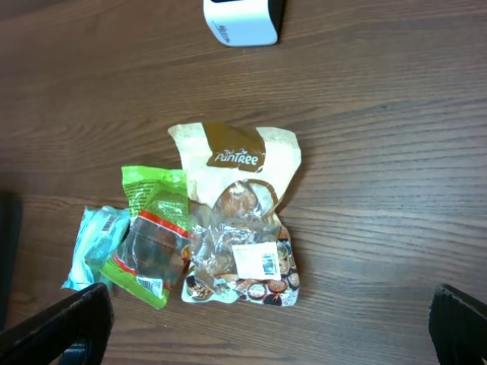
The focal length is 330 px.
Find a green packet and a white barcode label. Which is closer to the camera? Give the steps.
Green packet: pixel (146, 263), depth ≈ 39.6 cm
White barcode label: pixel (255, 257), depth ≈ 35.0 cm
Depths: 35.0 < 39.6
Closer to the camera: white barcode label
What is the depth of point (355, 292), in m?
0.342
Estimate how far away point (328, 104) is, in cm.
38.9
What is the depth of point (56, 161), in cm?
56.1
